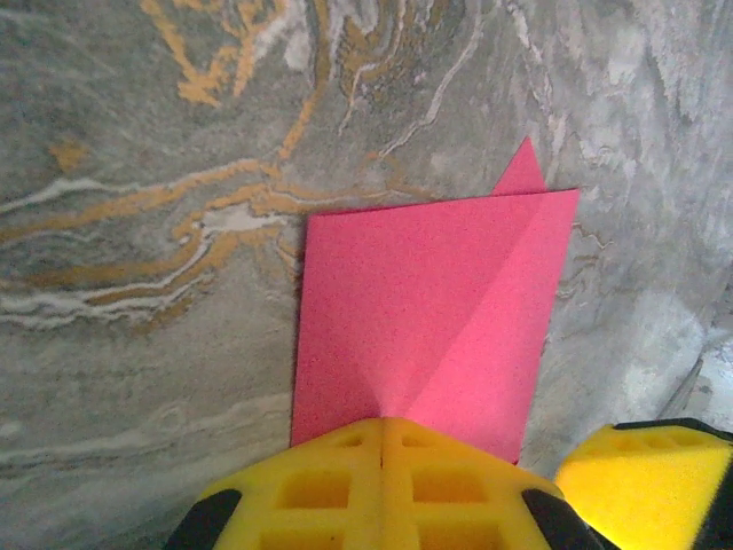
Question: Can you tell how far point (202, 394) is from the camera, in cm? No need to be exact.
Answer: 6

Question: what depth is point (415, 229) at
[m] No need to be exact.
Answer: 0.08

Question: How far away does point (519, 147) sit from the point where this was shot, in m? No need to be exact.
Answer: 0.10

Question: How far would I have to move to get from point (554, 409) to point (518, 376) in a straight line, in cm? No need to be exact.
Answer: 5

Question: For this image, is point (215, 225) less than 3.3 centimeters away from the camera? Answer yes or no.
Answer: no

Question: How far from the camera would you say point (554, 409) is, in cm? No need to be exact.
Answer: 18

